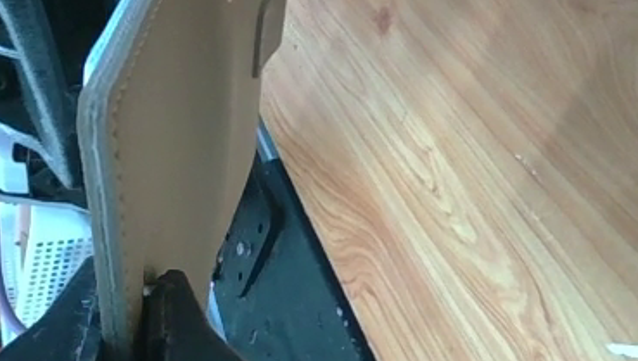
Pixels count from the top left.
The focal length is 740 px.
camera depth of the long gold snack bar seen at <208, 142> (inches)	not in this picture
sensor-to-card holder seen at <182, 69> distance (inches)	5
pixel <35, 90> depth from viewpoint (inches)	6
